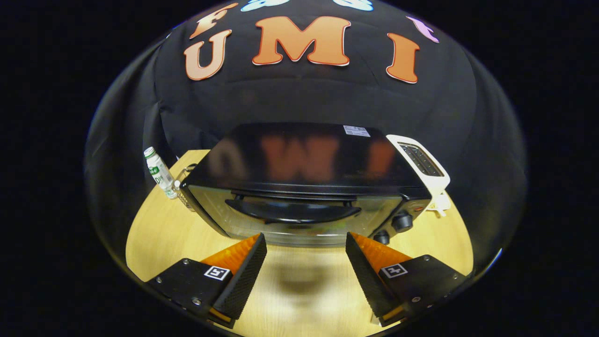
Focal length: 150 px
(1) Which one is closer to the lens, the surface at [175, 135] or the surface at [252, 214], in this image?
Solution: The surface at [252, 214]
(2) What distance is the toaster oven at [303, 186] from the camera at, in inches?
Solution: 5.7 in
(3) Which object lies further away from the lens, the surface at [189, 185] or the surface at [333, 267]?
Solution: The surface at [333, 267]
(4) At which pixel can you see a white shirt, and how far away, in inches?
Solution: I don't see the white shirt anywhere in the frame.
